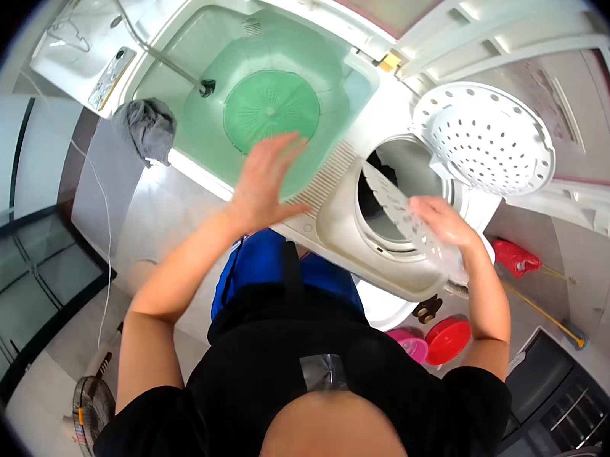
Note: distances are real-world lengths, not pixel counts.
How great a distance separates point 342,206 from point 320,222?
49 millimetres

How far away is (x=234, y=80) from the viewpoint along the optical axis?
696 mm

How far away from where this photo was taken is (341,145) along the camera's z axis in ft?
1.211

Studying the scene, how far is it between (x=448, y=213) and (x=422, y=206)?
4.3 centimetres

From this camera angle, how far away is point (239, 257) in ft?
1.665

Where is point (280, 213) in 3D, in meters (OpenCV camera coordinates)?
(-0.035, -0.021, 0.323)

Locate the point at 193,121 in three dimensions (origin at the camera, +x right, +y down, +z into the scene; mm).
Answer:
(-361, -347, 631)

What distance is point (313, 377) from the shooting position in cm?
18.1

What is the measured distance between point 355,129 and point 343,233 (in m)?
0.185

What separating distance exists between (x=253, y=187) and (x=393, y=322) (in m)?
1.089

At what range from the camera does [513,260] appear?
828 mm

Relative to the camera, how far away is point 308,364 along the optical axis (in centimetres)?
18.6

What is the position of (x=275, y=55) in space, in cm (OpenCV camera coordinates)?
(-11.5, -64.3, 68.6)

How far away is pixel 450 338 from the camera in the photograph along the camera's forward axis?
5.427ft

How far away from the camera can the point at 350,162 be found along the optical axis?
37.5cm

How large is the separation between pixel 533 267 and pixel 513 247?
0.210 meters

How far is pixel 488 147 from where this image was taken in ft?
0.768
